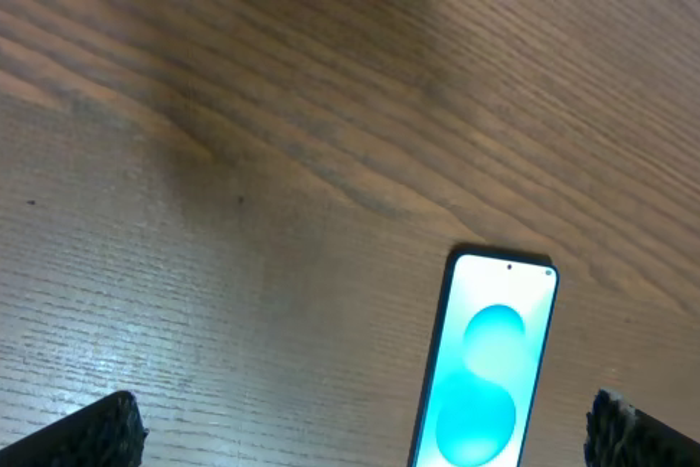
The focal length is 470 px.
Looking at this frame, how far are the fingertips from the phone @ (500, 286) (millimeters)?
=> About 192 millimeters.
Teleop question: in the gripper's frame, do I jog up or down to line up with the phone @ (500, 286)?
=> Down.
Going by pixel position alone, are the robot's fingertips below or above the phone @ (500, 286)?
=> Below.
